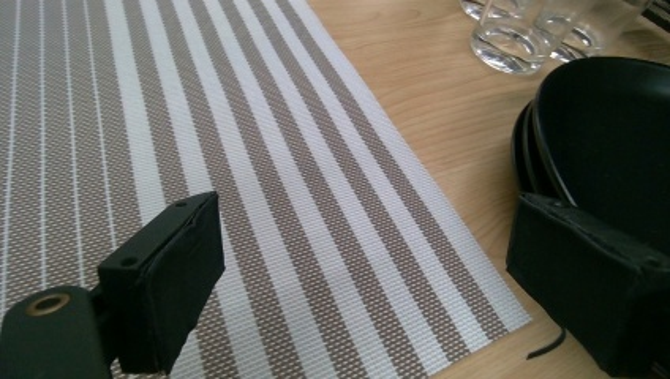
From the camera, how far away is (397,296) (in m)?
0.155

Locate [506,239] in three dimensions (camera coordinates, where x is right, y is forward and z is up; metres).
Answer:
(0.093, 0.184, -0.027)

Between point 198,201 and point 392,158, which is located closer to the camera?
point 198,201

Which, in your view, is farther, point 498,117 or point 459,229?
point 498,117

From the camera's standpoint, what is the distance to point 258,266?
5.99 inches

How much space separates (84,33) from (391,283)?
0.812 ft

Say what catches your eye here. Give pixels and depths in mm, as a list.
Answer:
- striped mat (261,182): 178 mm
- striped woven placemat (237,158): 185 mm

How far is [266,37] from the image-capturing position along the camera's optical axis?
25.4 centimetres

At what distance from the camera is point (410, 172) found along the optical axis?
0.653 ft

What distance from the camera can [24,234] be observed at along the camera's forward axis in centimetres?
14.3

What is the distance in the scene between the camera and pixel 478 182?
0.204 meters

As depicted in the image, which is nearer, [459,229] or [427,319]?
[427,319]

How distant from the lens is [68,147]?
17.1cm

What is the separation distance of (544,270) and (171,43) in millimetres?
250

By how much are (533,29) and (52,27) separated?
33.1 cm

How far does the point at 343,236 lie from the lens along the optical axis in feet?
0.552

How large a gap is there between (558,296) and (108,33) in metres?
0.281

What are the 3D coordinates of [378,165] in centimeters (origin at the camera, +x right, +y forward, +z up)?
(2.6, 19.9, 1.4)
